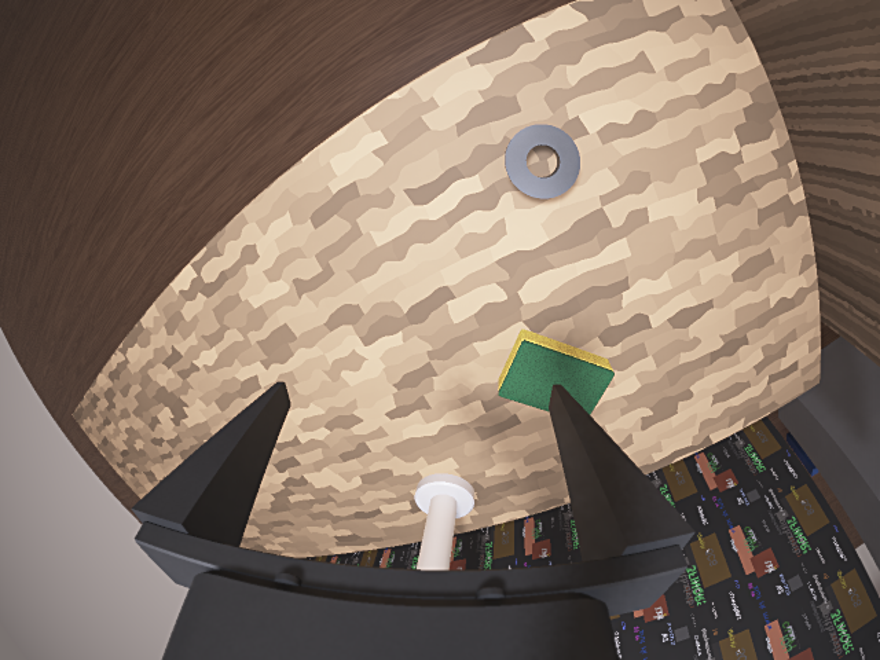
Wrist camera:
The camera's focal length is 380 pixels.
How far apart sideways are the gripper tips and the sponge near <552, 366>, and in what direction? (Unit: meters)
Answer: right by 0.12 meters
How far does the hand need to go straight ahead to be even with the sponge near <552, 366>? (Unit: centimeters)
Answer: 24 centimeters
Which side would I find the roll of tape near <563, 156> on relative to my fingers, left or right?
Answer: right
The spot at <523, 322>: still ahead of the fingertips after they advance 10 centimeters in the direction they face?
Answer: yes
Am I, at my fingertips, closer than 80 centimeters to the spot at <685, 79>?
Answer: yes
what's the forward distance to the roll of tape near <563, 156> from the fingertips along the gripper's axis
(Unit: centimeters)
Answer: 27 centimeters
